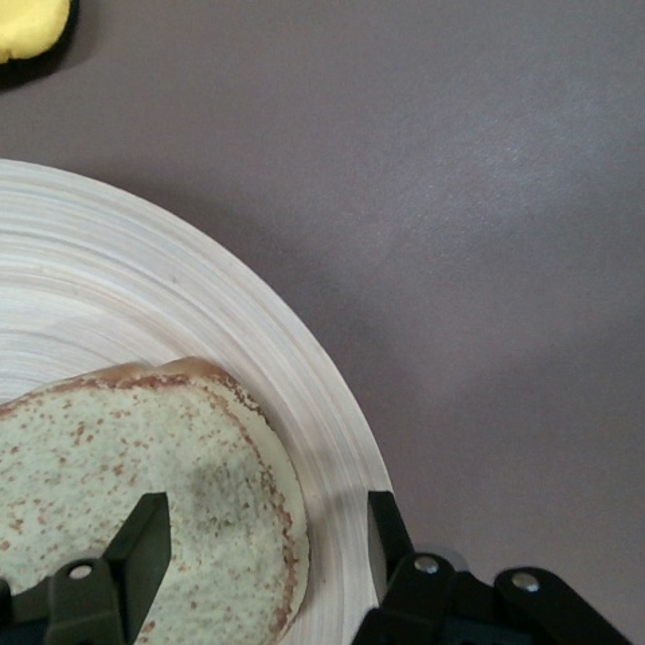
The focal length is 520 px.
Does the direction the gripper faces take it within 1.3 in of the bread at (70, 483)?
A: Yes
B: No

B

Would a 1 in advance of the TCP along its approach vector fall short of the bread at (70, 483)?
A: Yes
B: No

B

